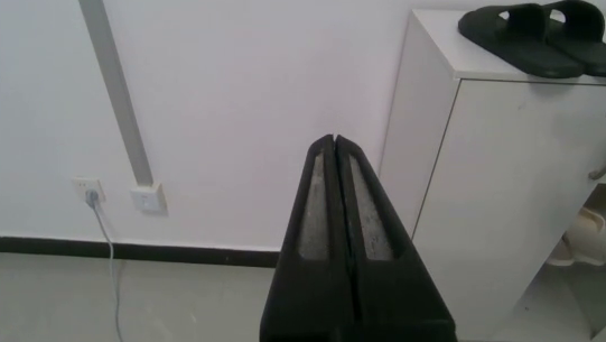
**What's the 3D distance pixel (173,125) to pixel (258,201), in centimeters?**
30.8 cm

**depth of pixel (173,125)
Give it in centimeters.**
88.1 cm

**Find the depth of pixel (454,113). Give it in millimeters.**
504 mm

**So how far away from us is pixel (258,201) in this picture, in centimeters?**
102.5 cm

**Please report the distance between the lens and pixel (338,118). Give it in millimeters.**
865 mm

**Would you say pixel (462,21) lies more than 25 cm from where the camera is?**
yes

